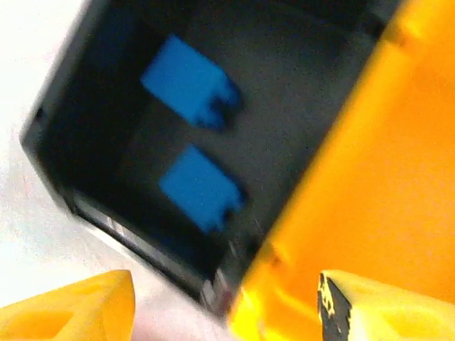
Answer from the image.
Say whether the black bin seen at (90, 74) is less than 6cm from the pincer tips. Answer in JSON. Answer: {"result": false}
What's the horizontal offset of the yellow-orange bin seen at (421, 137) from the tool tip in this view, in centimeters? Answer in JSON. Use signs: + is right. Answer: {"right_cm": 10.4}
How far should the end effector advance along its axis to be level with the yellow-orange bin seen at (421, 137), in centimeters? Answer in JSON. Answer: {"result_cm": 10.2}
